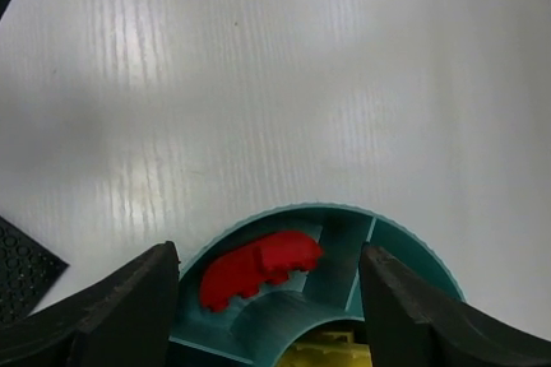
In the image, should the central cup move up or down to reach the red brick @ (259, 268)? Up
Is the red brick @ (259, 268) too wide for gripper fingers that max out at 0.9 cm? Yes
